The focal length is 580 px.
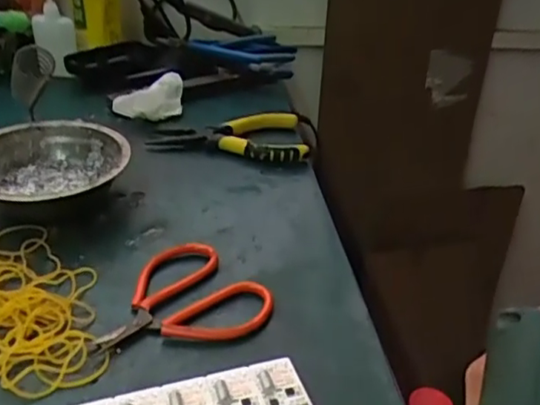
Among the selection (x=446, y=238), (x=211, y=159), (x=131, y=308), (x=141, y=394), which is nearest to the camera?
(x=141, y=394)

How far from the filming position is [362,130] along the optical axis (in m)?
0.771

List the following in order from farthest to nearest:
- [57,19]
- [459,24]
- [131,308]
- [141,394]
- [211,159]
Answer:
[459,24] → [57,19] → [211,159] → [131,308] → [141,394]

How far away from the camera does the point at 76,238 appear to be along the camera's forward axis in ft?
1.405

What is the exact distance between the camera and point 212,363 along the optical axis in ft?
1.117

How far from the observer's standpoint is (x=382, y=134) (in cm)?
80.7

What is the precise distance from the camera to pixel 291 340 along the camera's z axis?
1.176 ft

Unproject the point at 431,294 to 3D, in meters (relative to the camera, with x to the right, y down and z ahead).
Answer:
(0.259, 0.147, 0.937)

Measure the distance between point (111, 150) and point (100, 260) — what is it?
0.365ft

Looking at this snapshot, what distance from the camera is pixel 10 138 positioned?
1.584 ft

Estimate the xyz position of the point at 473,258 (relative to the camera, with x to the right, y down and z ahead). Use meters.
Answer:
(0.326, 0.090, 0.936)

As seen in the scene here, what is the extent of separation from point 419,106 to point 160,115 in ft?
1.228

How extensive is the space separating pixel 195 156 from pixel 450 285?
0.577 m

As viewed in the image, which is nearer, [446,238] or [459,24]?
[459,24]

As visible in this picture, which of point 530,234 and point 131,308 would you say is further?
point 530,234

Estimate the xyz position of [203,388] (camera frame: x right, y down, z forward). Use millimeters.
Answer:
(-37, 104, 326)

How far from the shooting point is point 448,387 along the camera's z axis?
986mm

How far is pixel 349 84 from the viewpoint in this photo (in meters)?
0.649

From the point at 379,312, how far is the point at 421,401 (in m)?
0.164

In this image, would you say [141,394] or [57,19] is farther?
[57,19]

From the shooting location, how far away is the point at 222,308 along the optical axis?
1.233 ft

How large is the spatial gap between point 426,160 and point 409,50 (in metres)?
0.291

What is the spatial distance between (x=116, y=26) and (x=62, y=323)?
0.448 metres
